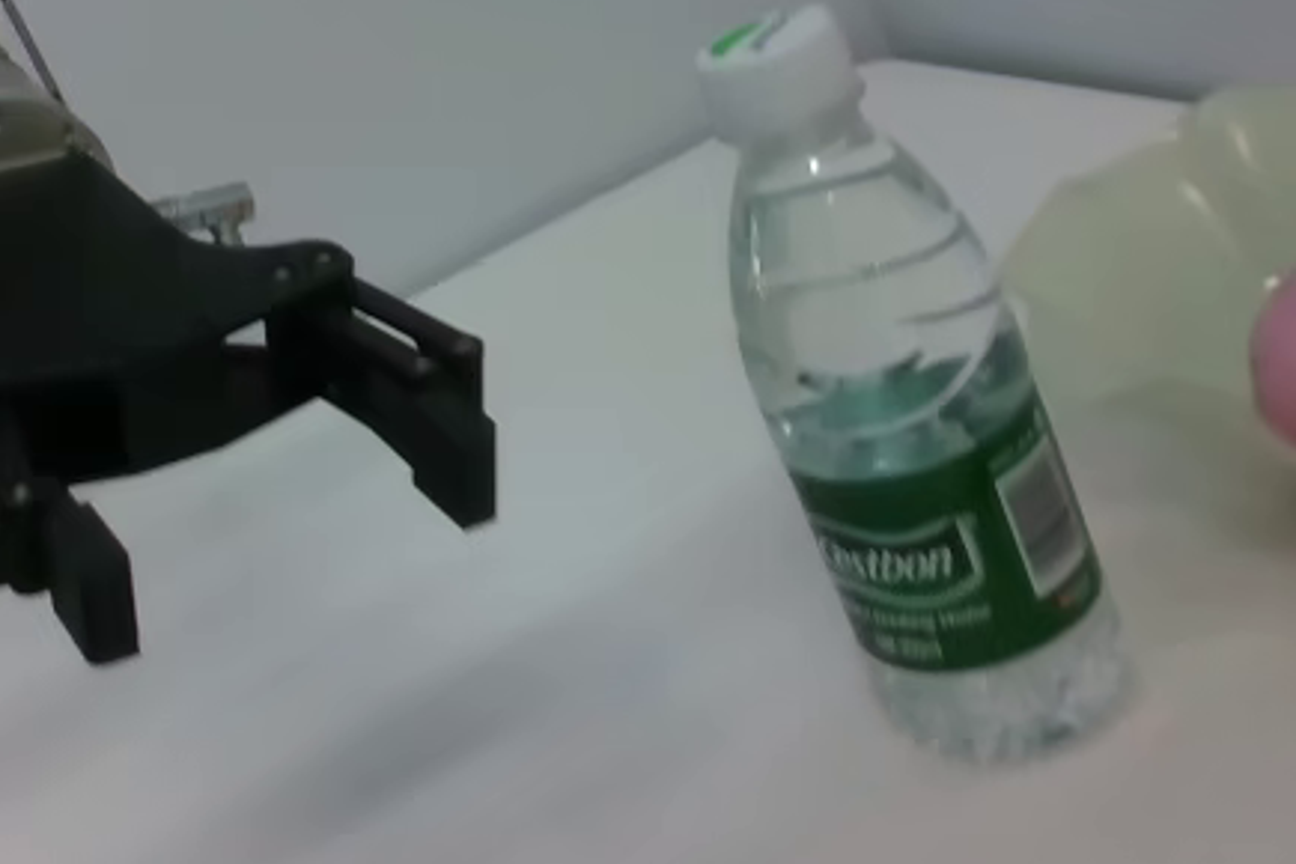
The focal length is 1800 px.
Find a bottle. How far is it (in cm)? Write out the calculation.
Location: (880, 347)
Edge pixels: (749, 24), (1044, 750)
Size in pixels = √((1044 - 749)² + (750 - 24)²) = 784 px
Physical size ≈ 17.9 cm
Depth = focal length · physical size / size in pixels = 1800 · 17.9 / 784 = 41.1 cm
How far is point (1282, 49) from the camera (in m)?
0.66
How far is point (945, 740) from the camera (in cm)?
42.2
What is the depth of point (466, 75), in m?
0.88
